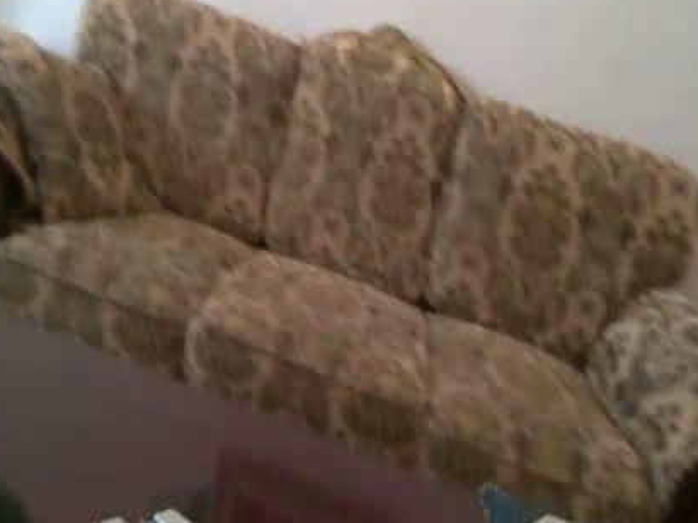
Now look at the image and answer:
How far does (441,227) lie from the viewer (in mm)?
1804

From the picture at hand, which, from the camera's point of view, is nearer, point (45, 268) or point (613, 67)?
point (45, 268)

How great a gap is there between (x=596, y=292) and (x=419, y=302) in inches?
21.13

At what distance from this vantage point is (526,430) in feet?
4.137

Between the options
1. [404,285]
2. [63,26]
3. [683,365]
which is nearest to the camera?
[683,365]

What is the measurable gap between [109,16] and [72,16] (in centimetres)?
43.1

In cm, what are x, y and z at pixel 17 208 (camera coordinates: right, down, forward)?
(-86.4, -10.4, 139.2)

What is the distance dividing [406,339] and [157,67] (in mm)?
1070

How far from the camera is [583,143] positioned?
177.9 centimetres

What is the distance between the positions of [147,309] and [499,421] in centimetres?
84.1

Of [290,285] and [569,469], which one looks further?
[290,285]

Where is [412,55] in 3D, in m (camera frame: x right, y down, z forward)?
(0.208, -0.512, 1.906)

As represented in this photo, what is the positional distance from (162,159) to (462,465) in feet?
3.996

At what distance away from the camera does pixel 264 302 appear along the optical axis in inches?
54.94

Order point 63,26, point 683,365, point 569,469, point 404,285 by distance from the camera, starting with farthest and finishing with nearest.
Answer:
point 63,26 > point 404,285 > point 683,365 > point 569,469

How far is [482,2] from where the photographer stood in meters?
2.011

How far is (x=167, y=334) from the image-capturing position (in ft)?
4.198

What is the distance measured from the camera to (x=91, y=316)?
1.283 m

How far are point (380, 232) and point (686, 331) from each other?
0.868 m

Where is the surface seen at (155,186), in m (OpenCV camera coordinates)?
(-0.648, -0.187, 1.827)

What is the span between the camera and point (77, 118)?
4.980 feet

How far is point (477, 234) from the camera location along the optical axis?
1.778 metres
